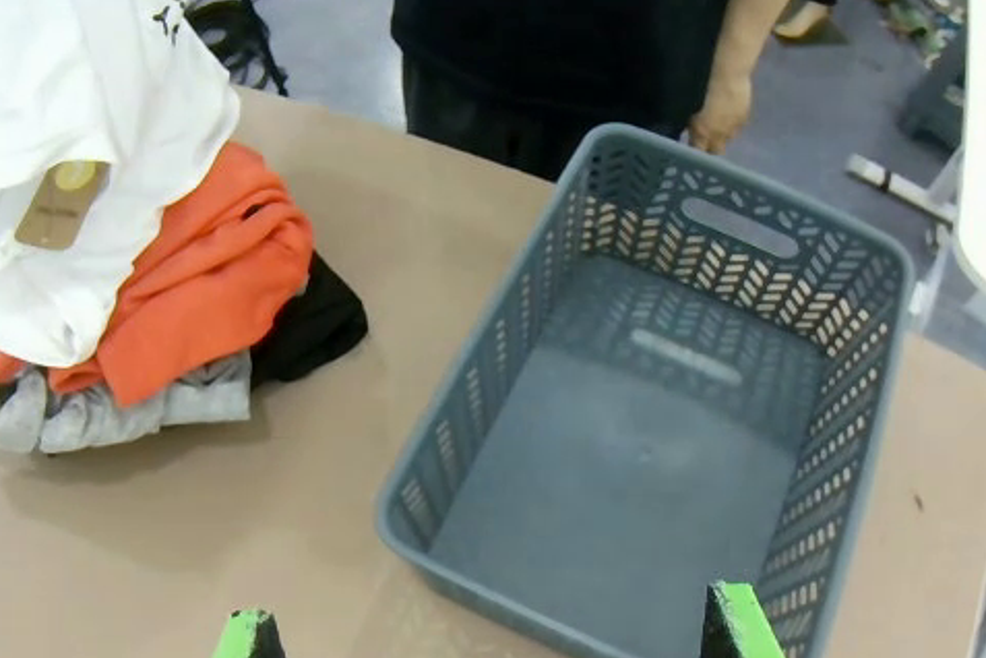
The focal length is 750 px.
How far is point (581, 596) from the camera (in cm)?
45.4
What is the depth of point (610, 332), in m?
0.531
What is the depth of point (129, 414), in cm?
41.1
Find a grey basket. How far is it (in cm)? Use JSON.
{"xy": [654, 423], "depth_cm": 50.4}
